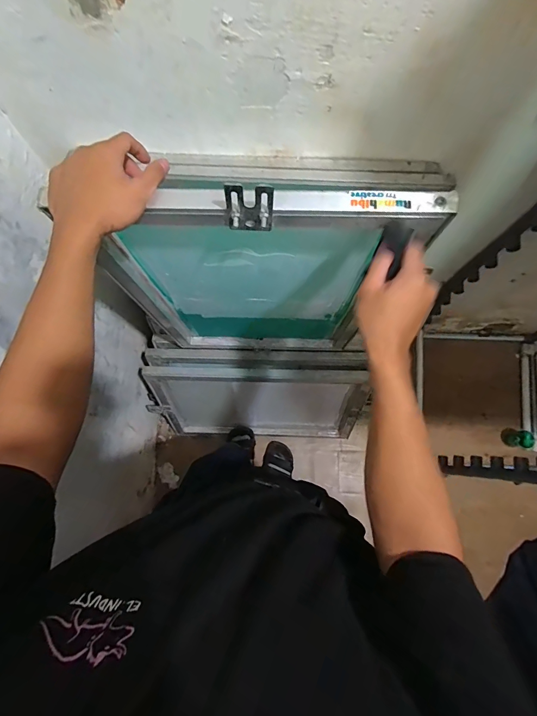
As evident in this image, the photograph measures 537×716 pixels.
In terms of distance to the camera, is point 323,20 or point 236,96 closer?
point 323,20

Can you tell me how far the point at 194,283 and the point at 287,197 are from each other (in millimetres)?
322

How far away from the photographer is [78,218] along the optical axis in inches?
14.56

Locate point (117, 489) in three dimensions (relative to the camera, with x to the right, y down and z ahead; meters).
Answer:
(-0.444, 0.385, 1.062)

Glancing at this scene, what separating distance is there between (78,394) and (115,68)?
484 millimetres

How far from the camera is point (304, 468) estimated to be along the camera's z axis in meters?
1.418

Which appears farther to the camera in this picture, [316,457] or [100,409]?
[316,457]

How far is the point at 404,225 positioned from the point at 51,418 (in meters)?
0.431

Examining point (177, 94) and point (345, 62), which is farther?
point (177, 94)

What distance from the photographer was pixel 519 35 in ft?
1.486

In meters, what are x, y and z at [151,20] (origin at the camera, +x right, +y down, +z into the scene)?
(-0.146, -0.422, 0.452)

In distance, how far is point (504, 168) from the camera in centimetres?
65.1

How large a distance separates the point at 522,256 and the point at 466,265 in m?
0.155

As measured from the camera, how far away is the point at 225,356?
1.068 metres

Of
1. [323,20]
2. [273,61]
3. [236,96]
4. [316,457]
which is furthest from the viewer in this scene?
[316,457]

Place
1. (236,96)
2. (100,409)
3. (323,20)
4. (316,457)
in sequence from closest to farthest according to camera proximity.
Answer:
(323,20) < (236,96) < (100,409) < (316,457)

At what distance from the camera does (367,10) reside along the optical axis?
0.434m

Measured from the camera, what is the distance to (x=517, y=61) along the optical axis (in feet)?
1.584

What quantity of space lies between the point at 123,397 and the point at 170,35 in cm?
87.3

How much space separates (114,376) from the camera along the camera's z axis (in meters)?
1.019

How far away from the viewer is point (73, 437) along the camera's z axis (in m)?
0.372

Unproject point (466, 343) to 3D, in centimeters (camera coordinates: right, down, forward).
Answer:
(78.4, -5.9, 143.5)

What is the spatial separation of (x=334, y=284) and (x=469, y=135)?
318mm
